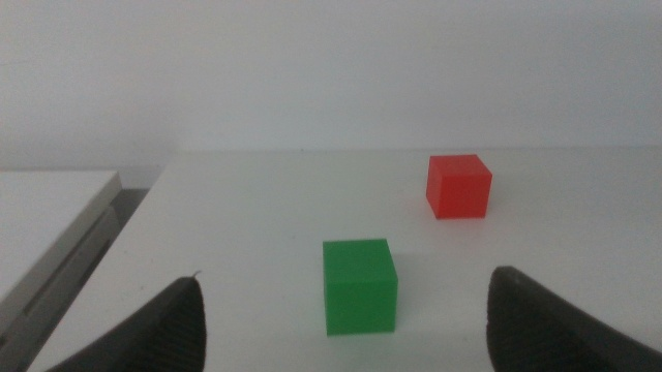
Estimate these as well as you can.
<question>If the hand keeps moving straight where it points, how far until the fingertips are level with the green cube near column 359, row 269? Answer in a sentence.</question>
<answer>Only counting the approach direction, the green cube near column 359, row 269 is forward of the fingertip plane by 19.5 centimeters.</answer>
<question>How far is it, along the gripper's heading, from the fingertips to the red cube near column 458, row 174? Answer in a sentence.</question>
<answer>In the pointing direction, the distance still to close between the jaws and the red cube near column 458, row 174 is 34.4 centimeters.</answer>
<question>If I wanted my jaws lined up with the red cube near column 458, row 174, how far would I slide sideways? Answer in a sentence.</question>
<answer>The off-center distance of the red cube near column 458, row 174 from the gripper centerline is 12.5 centimeters to the right.</answer>
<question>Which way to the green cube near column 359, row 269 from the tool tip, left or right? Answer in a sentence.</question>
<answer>For alignment with the green cube near column 359, row 269, the direction of travel is right.</answer>
